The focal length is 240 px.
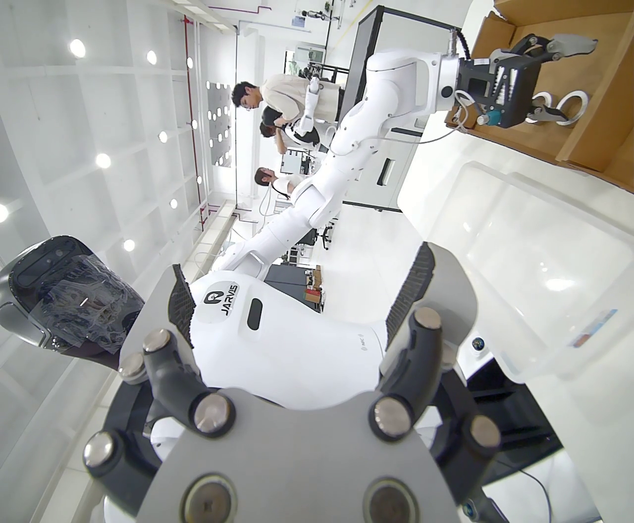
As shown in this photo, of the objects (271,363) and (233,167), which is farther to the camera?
(233,167)

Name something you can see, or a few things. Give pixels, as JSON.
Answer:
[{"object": "rings", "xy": [575, 103]}]

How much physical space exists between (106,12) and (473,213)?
5284mm

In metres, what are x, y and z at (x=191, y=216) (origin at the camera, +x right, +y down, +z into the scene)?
(-2.864, -0.958, 6.119)

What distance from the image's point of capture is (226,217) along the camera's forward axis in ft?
21.868

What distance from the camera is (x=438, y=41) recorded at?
794 mm

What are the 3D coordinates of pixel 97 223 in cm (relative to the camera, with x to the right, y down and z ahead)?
(-315.8, -47.5, 361.0)

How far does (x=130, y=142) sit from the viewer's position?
13.041 ft

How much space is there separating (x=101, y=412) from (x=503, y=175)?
5.614 meters

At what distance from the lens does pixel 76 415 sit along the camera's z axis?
3.419m

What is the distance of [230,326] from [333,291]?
4152mm

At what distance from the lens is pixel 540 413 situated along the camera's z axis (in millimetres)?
654

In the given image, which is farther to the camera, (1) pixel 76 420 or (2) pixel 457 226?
(1) pixel 76 420

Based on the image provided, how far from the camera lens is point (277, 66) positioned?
17.285 ft

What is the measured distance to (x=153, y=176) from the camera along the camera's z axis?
4.598 m

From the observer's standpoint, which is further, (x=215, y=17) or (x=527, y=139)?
(x=215, y=17)

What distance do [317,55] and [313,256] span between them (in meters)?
4.360

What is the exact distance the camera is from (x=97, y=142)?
11.204 ft
